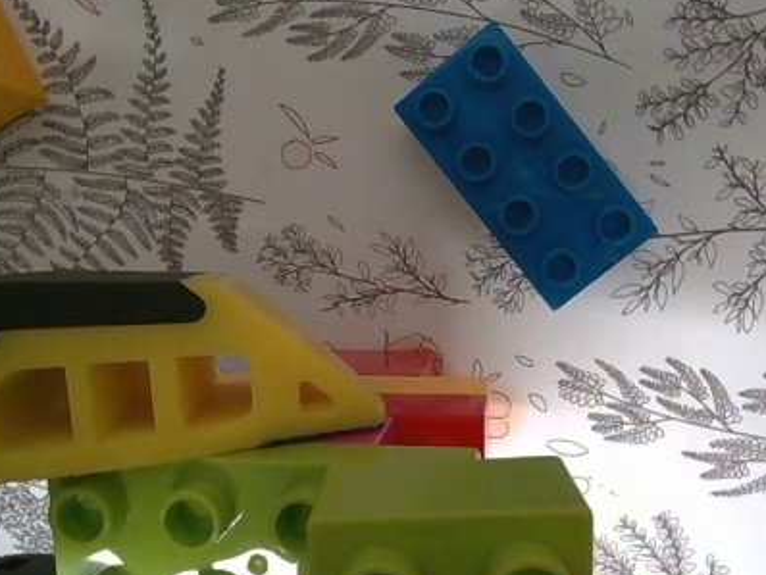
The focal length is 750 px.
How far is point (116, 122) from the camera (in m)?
0.210
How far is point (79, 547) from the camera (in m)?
0.107
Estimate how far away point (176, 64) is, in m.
0.205
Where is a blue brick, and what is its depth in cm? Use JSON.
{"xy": [484, 114], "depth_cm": 17.8}
